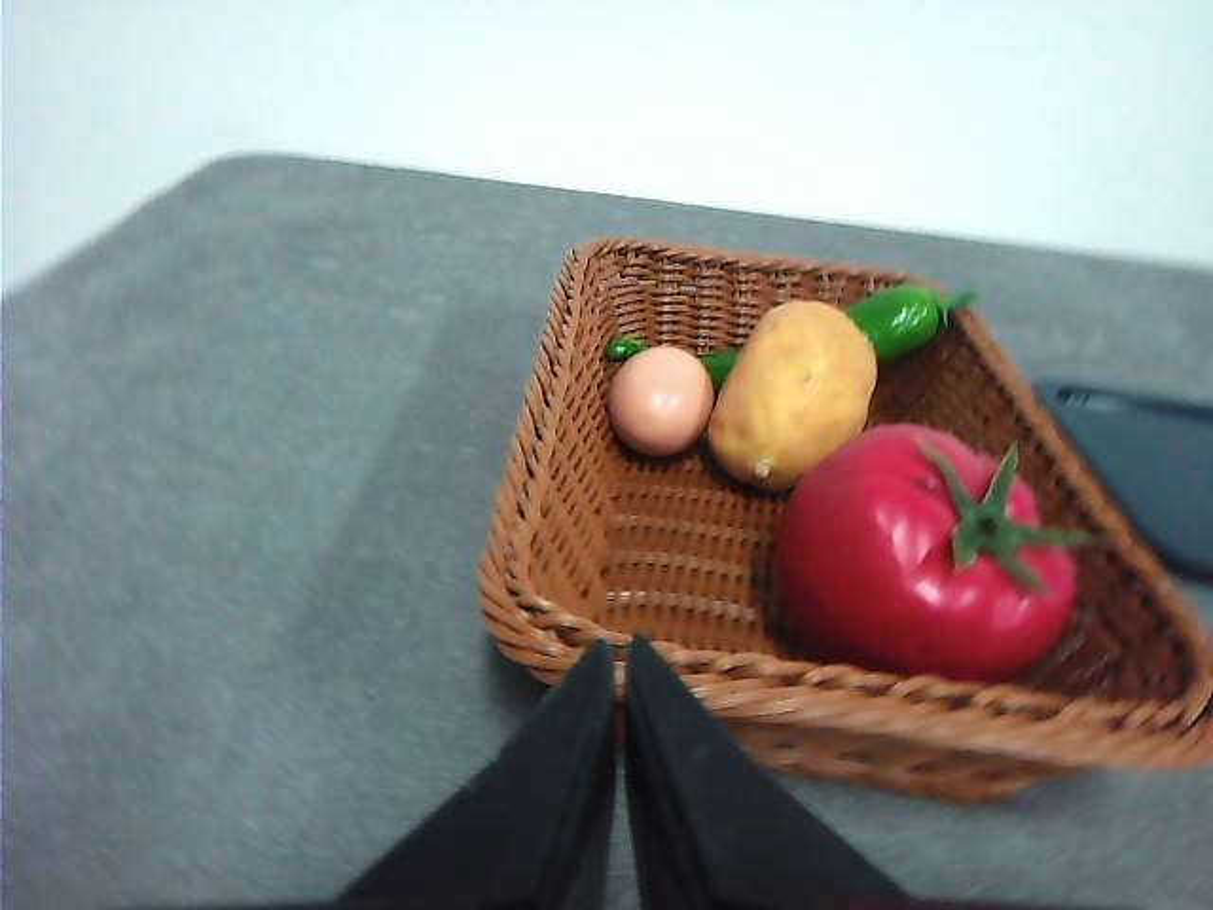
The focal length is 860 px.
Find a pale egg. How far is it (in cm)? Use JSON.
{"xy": [658, 402], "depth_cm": 34.0}
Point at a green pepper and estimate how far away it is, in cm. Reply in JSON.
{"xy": [893, 319], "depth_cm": 40.2}
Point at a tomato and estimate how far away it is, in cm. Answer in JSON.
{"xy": [922, 554], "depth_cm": 23.1}
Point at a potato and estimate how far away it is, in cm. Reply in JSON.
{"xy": [793, 391], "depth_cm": 31.8}
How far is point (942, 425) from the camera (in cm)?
37.6
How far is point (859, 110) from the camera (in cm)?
68.4
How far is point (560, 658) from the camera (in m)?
0.196
